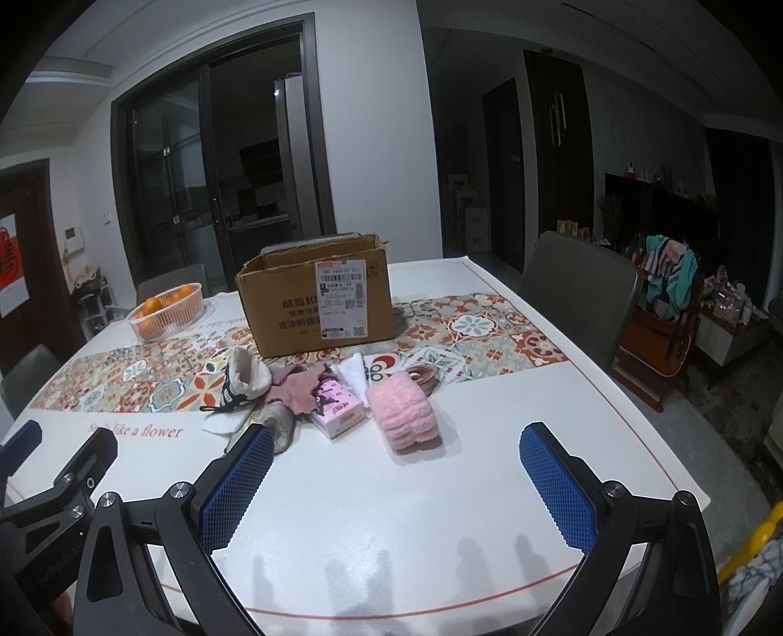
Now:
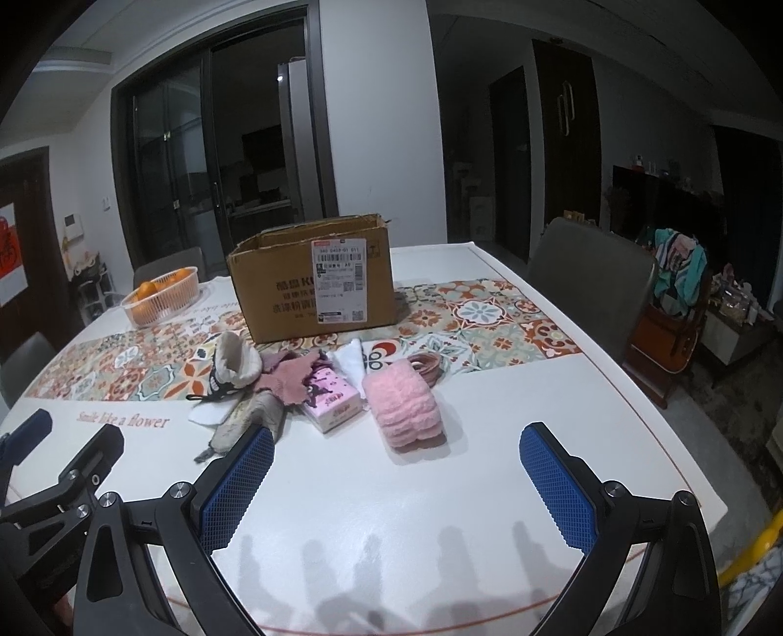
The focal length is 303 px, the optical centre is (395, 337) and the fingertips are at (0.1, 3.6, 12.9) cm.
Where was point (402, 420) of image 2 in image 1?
[402, 424]
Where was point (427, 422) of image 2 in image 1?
[425, 426]
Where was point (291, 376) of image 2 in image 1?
[299, 388]
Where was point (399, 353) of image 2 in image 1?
[398, 365]
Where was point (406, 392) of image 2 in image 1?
[405, 399]
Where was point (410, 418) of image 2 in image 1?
[409, 423]
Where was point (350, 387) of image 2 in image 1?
[354, 397]
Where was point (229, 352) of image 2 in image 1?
[241, 366]
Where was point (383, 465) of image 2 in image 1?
[384, 466]
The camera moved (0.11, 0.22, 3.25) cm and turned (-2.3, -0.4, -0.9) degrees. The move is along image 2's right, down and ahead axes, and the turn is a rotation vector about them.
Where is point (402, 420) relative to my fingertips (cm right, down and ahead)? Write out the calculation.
In image 1: (402, 424)
Lens distortion: small
Corrected for the turn = (402, 424) rotated by (2.3, 0.4, 0.9) degrees = (403, 411)
Disparity in y = 411 - 420 = -9 px, too small to triangulate
Estimated depth ≈ 24.0 cm
Right of the camera = (x - centre x) · depth / focal length = (402 - 395) · 24.0 / 303 = 0.6 cm
Down from the camera = (y - centre y) · depth / focal length = (420 - 337) · 24.0 / 303 = 6.6 cm
Offset = (right, down, depth) - fingertips = (0.6, 6.6, 24.0) - (0.1, 3.6, 12.9) = (0.5, 3.0, 11.1) cm
Between the fingers? no
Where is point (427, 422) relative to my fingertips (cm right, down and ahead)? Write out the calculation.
In image 1: (425, 426)
Lens distortion: small
Corrected for the turn = (425, 426) rotated by (2.3, 0.4, 0.9) degrees = (426, 413)
Disparity in y = 413 - 422 = -9 px, too small to triangulate
Estimated depth ≈ 24.0 cm
Right of the camera ≈ 2.6 cm
Down from the camera ≈ 7.0 cm
Offset = (right, down, depth) - fingertips = (2.6, 7.0, 24.0) - (0.1, 3.6, 12.9) = (2.5, 3.4, 11.1) cm
Between the fingers? no
